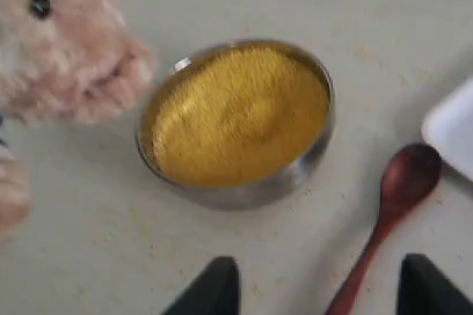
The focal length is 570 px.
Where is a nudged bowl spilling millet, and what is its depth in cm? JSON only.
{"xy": [239, 115], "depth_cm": 41.8}
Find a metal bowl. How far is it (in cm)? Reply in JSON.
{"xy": [257, 193], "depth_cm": 36.3}
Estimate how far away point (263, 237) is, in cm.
39.9
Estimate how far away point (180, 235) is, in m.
0.41
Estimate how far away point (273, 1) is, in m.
0.57
